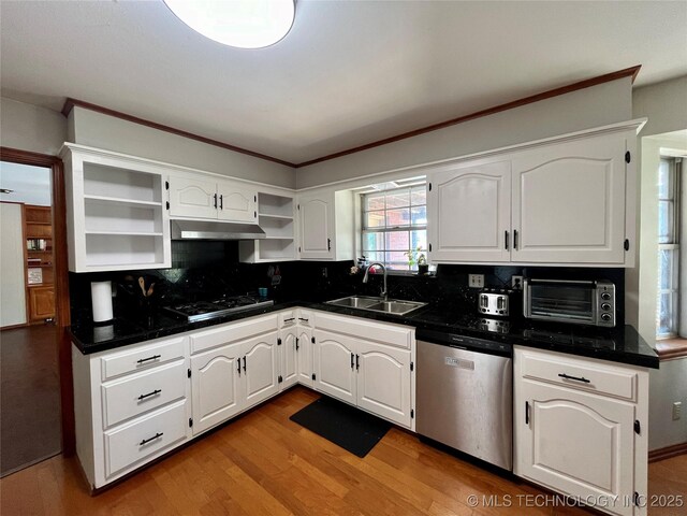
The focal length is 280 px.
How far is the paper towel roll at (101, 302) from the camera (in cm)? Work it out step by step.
Edge pixels: (100, 281), (103, 322)
Actual size ≈ 29.8 cm
Size in pixels = √((103 - 100)² + (322 - 281)²) = 41 px
Distance from the camera = focal length × actual size / size in pixels = 280 × 29.8 / 41 = 203.5 cm
